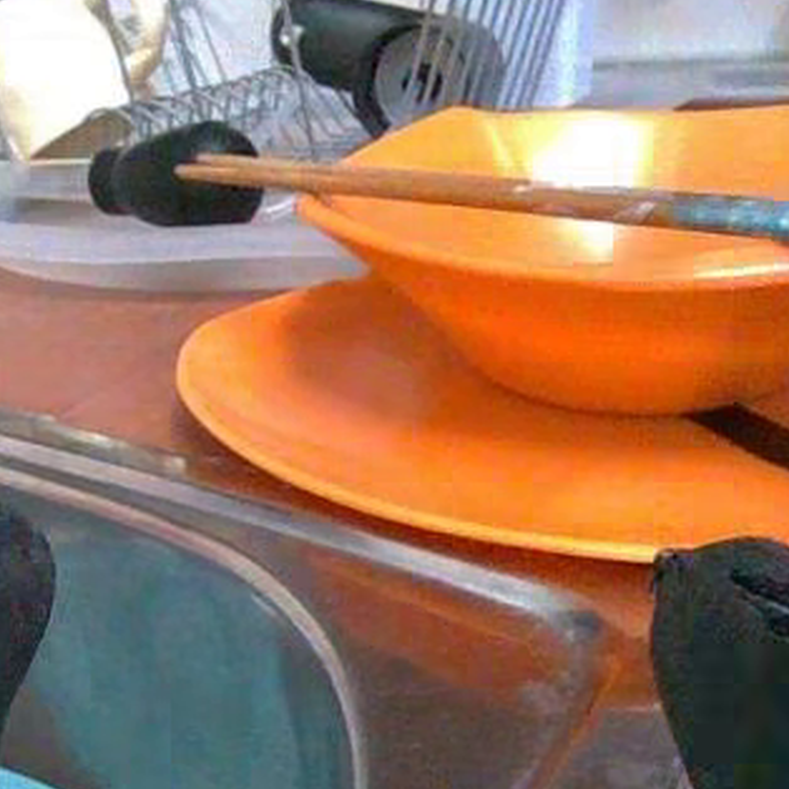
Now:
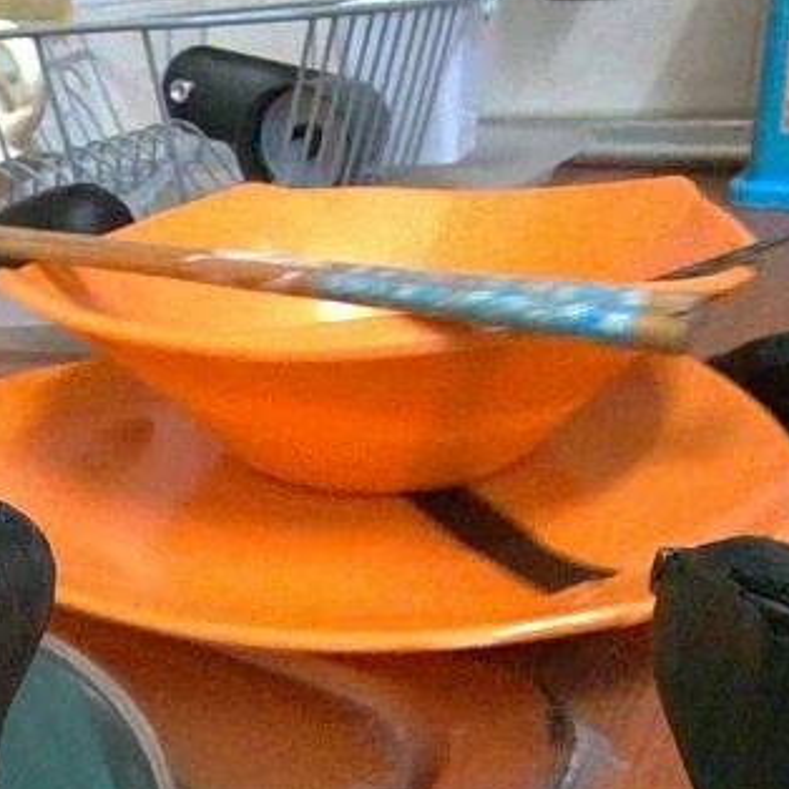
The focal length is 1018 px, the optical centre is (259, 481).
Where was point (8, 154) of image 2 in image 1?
[131, 96]
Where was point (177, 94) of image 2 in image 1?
[286, 39]
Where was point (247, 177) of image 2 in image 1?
[362, 120]
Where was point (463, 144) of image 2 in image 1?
[578, 89]
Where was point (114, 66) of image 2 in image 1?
[219, 14]
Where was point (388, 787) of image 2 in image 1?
[564, 690]
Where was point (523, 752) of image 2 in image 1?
hidden
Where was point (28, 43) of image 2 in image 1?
out of view
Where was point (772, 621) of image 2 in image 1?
on the gripper
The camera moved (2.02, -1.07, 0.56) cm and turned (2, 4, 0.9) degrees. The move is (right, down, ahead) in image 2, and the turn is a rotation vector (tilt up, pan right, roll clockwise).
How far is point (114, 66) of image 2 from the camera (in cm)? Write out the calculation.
Same point in image 1: (219, 14)
Lens distortion: small
With the camera's turn undone = (219, 14) rotated by (-2, -4, -0.9) degrees = (142, 55)
Parallax in x = 142 − 114 = 28 px
Pixels from centre = 142 − 259 = -117 px
Depth = (focal length × move right − pixels from centre × move ahead) / parallax = (1018 × 2.02 − (-117) × 0.56) / 28 = (2056.36 − (-65.52)) / 28 = 2121.88 / 28 = 75.8 cm
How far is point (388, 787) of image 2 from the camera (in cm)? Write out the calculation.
Same point in image 1: (564, 690)
Lens distortion: small
With the camera's turn undone = (564, 690) rotated by (-2, -4, -0.9) degrees = (493, 719)
Parallax in x = 493 − 388 = 105 px
Pixels from centre = 493 − 259 = 234 px
Depth = (focal length × move right − pixels from centre × move ahead) / parallax = (1018 × 2.02 − 234 × 0.56) / 105 = (2056.36 − 131.04) / 105 = 1925.32 / 105 = 18.3 cm
